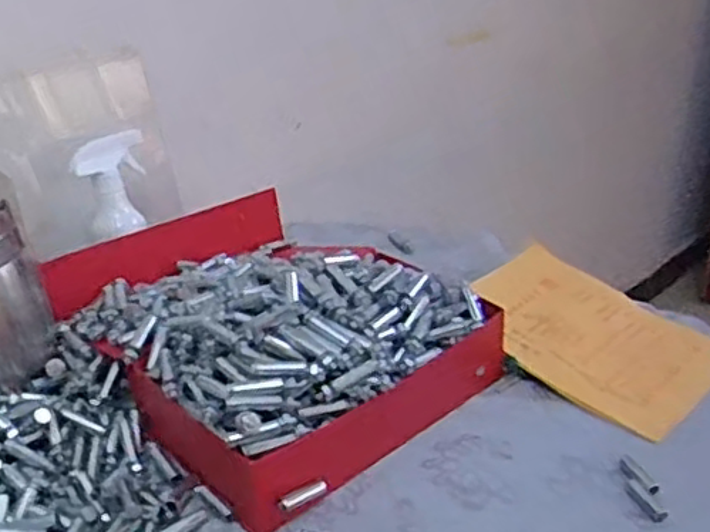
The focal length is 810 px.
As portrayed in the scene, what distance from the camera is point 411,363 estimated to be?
68.1 centimetres

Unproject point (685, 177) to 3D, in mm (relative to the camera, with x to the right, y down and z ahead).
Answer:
(962, -259, 2343)

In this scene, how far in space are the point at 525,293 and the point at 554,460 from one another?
238mm

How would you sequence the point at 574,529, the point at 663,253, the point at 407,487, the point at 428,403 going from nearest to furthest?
the point at 574,529
the point at 407,487
the point at 428,403
the point at 663,253

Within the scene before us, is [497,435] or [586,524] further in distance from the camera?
[497,435]

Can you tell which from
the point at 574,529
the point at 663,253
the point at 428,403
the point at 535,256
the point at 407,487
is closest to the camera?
the point at 574,529

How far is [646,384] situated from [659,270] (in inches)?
74.22

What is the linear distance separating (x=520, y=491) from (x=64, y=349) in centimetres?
43.4

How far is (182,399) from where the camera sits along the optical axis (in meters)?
0.664

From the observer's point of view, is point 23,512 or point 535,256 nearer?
point 23,512

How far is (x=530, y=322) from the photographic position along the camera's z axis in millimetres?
852

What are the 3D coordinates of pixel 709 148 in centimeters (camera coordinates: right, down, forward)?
(95.9, -31.8, 217.4)

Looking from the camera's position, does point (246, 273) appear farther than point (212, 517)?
Yes

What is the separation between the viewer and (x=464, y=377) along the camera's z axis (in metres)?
0.768

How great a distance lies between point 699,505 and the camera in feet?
2.056

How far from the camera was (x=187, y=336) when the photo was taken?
0.699 metres

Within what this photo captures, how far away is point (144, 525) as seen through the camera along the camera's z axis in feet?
2.068

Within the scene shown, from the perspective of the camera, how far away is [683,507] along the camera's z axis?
62.7 cm

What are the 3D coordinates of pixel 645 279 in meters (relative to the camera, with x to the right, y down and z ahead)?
(0.970, 0.045, 2.688)

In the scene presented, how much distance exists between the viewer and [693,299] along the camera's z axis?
2.392 m

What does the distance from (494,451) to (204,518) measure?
0.828 ft

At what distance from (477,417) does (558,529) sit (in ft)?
0.528

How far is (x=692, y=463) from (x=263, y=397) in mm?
356
